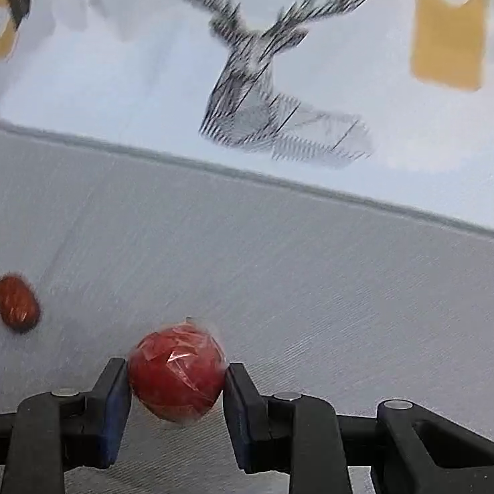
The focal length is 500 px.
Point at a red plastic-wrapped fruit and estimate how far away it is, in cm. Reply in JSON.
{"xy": [176, 367], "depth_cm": 13.2}
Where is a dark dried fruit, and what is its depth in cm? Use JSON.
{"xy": [16, 304], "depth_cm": 24.1}
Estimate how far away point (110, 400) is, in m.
0.108
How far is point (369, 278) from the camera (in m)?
0.264
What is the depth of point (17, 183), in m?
0.321
